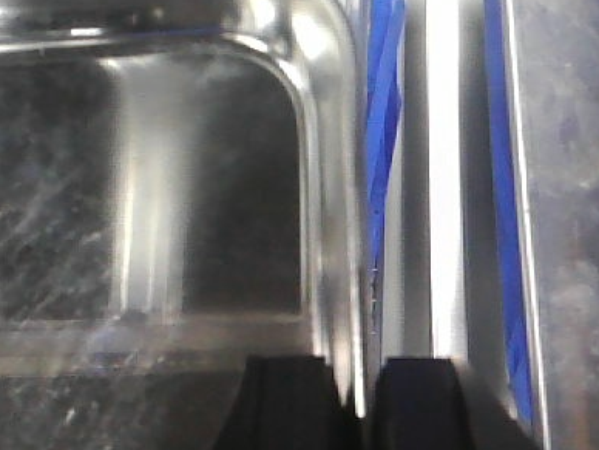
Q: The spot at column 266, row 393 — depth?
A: 10.4 centimetres
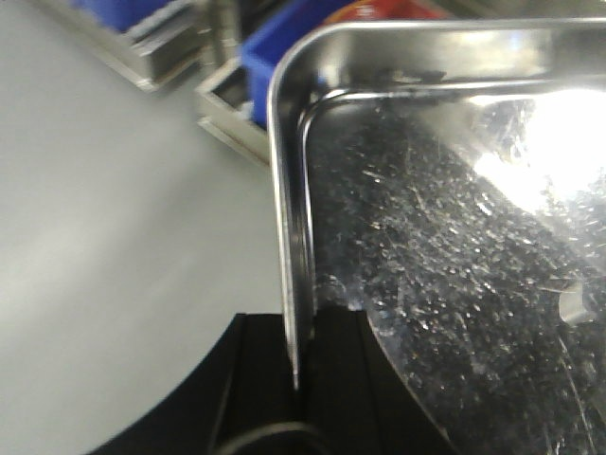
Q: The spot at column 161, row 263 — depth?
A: 99.2 centimetres
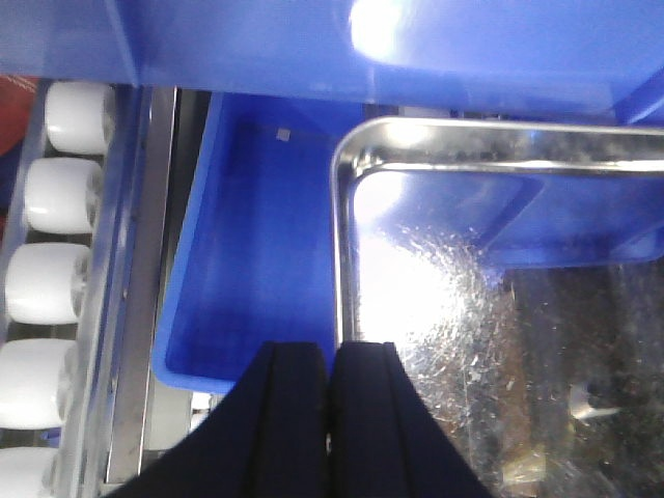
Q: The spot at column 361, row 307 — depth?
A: 22.7 centimetres
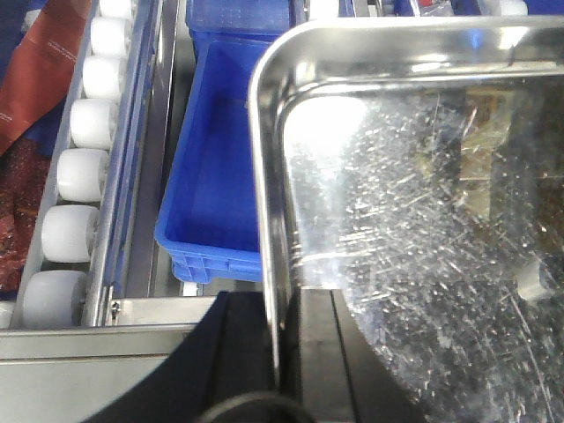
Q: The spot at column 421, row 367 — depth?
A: 15.1 centimetres
